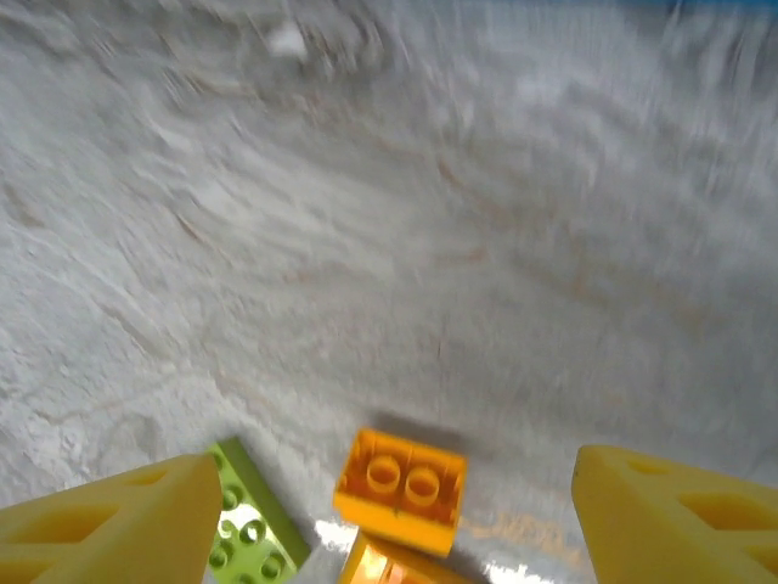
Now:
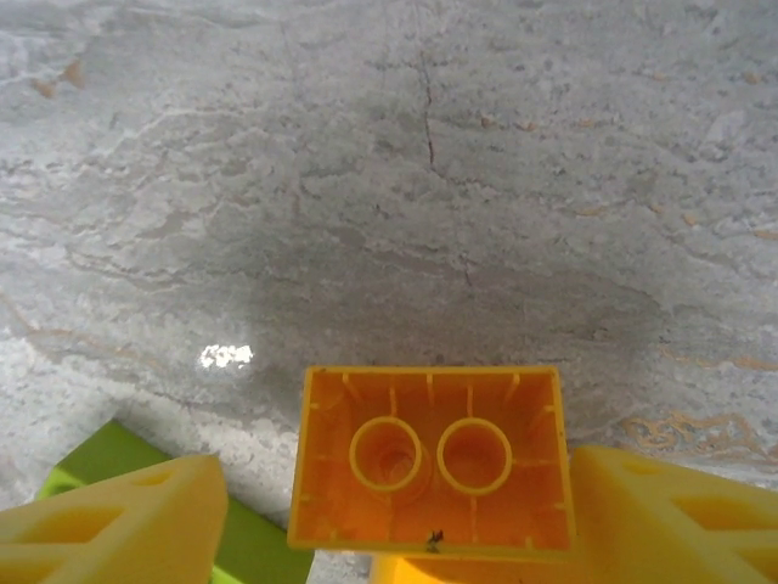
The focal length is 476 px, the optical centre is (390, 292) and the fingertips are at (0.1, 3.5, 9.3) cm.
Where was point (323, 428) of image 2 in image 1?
[358, 458]
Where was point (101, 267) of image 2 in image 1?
[271, 356]
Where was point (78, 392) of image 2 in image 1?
[225, 415]
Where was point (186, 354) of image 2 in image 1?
[292, 412]
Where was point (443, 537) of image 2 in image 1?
[401, 510]
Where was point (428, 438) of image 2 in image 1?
[404, 474]
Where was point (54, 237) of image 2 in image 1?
[256, 336]
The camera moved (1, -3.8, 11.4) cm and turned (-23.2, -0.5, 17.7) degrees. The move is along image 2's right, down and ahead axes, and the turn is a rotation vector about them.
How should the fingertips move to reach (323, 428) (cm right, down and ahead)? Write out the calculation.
In image 1: (358, 458)
Lens distortion: small
With the camera's turn undone = (358, 458) rotated by (23.2, 0.5, -17.7) degrees = (384, 263)
Shift in y = 263 − 428 = -165 px
Pixels from centre = 263 − 292 = -29 px
Depth = (focal length × move down − pixels from centre × move ahead) ÷ shift = (476 × (-3.8) − (-29) × 11.4) ÷ (-165) = (-1808.8 − (-330.6)) ÷ (-165) = -1478.2 ÷ (-165) = 9.0 cm
Right of the camera = (x − centre x) × depth ÷ focal length = (323 − 390) × 9.0 ÷ 476 = -1.3 cm
Down from the camera = (y − centre y) × depth ÷ focal length = (428 − 292) × 9.0 ÷ 476 = 2.6 cm
From the fingertips = (right, down, depth) − fingertips = (-1.3, 2.6, 9.0) − (0.1, 3.5, 9.3) = (-1.4, -0.9, -0.3) cm
Between the fingers? maybe
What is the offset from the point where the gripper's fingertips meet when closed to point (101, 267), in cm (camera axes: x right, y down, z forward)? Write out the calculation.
In image 1: (271, 356)
Lens distortion: small
With the camera's turn undone = (271, 356) rotated by (23.2, 0.5, -17.7) degrees = (269, 197)
Shift in x = 269 − 101 = 168 px
Pixels from centre = 269 − 390 = -121 px
Depth = (focal length × move right − pixels from centre × move ahead) ÷ shift = (476 × 1 − (-121) × 11.4) ÷ 168 = (476 − (-1379.4)) ÷ 168 = 1855.4 ÷ 168 = 11.0 cm
Right of the camera = (x − centre x) × depth ÷ focal length = (101 − 390) × 11.0 ÷ 476 = -6.7 cm
Down from the camera = (y − centre y) × depth ÷ focal length = (267 − 292) × 11.0 ÷ 476 = -0.6 cm
From the fingertips = (right, down, depth) − fingertips = (-6.7, -0.6, 11.0) − (0.1, 3.5, 9.3) = (-6.8, -4.1, 1.7) cm
Between the fingers? no
